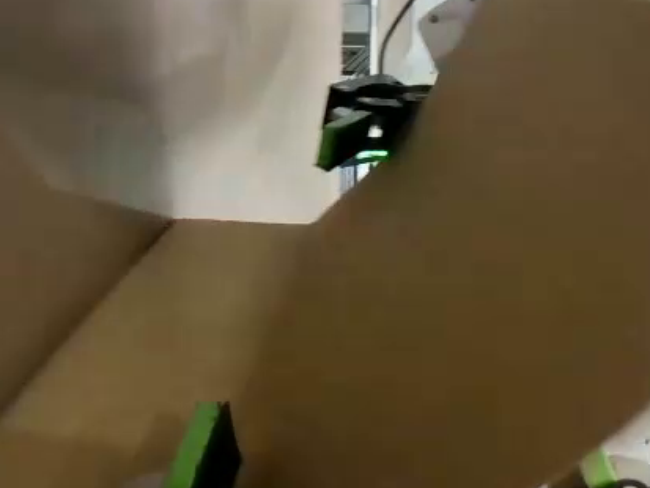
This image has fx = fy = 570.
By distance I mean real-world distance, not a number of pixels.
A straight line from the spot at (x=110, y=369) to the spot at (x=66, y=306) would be 0.045 metres long.
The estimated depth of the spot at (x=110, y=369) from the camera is 0.213 metres.
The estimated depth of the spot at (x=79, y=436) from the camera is 0.179 metres.
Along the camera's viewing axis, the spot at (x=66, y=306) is 0.238 metres out.
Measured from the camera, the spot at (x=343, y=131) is 0.262 metres away.
